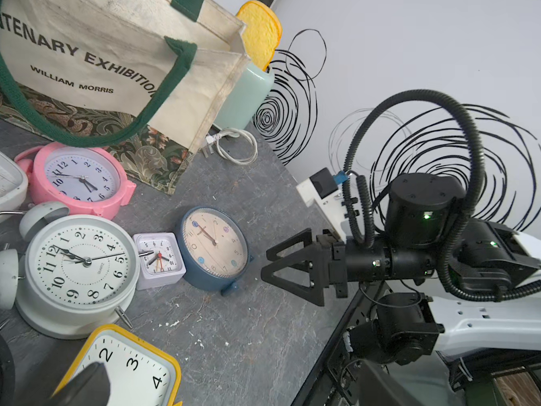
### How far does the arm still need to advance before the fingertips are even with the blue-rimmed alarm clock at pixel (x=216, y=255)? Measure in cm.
roughly 27 centimetres

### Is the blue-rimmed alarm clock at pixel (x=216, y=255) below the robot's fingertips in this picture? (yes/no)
no

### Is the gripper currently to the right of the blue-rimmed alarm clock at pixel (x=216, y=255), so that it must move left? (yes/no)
yes

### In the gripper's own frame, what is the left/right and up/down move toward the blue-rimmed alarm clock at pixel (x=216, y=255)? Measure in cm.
3 centimetres left / 14 centimetres down

